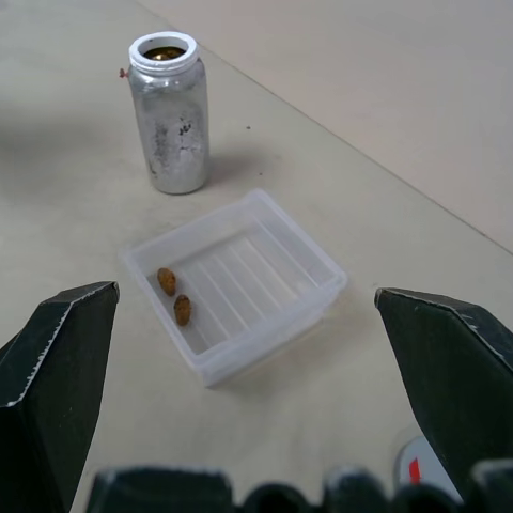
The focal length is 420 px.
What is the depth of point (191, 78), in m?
0.28
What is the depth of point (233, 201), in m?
0.33
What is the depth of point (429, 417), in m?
0.08
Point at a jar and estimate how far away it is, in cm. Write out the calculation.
Position in the image: (168, 80)
Edge pixels: (158, 33), (190, 192)
Span in pixels = √((190 - 158)² + (192 - 33)²) = 162 px
Real span ≈ 11.4 cm
Distance = focal length × real span / span in pixels = 420 × 11.4 / 162 = 29.6 cm
